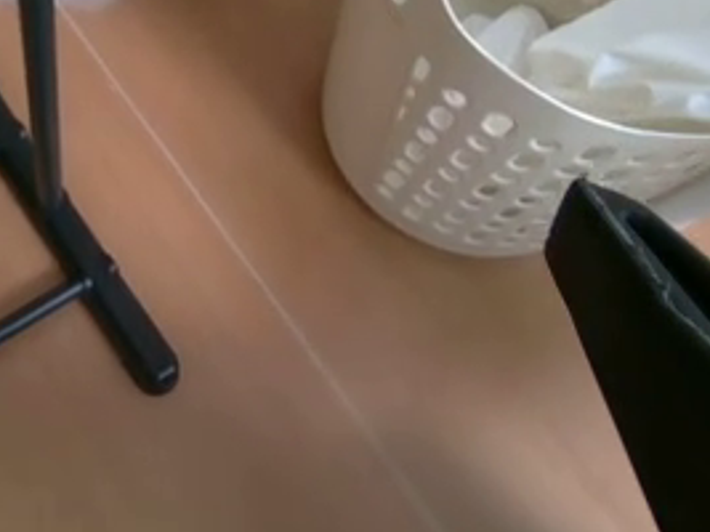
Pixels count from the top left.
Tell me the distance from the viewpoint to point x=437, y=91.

Roughly 0.649 meters.

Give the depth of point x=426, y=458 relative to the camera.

Estimated at 0.835 meters.

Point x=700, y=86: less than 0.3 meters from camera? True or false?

False

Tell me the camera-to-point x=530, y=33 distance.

It's 0.976 meters away.

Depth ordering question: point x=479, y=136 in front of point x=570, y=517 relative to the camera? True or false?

True

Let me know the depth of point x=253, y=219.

The camera is 0.867 meters from point x=253, y=219.

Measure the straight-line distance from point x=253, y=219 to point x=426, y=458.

The distance is about 0.279 meters.

